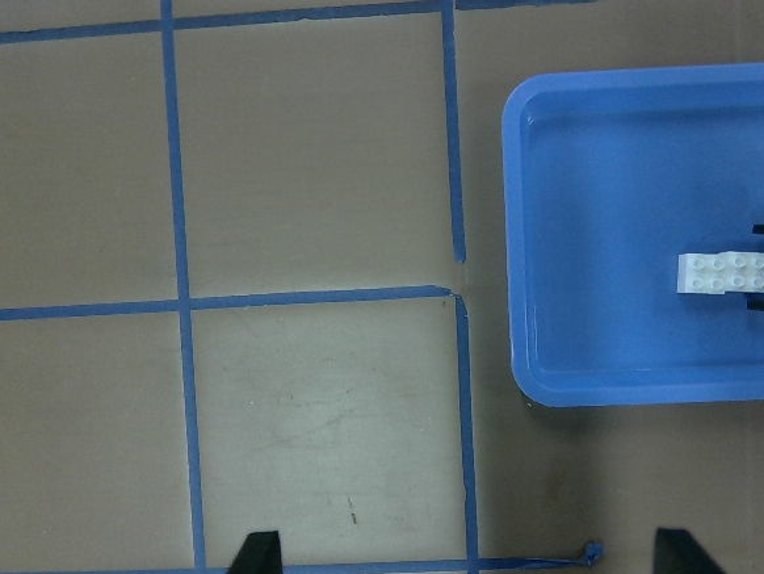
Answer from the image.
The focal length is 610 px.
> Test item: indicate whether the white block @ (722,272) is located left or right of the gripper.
Right
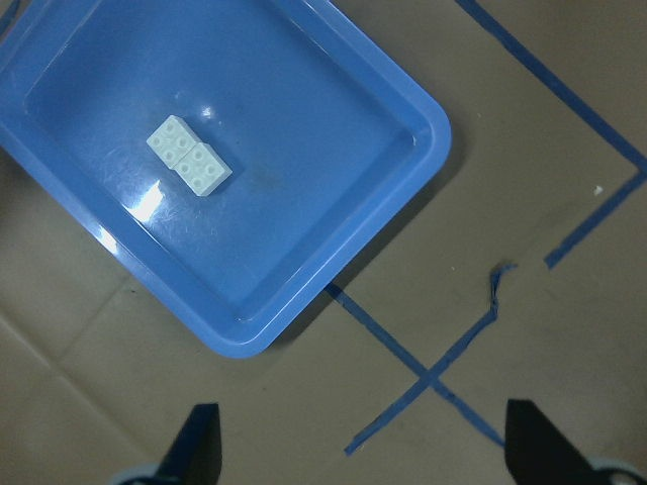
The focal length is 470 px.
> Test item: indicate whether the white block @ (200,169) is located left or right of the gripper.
Left
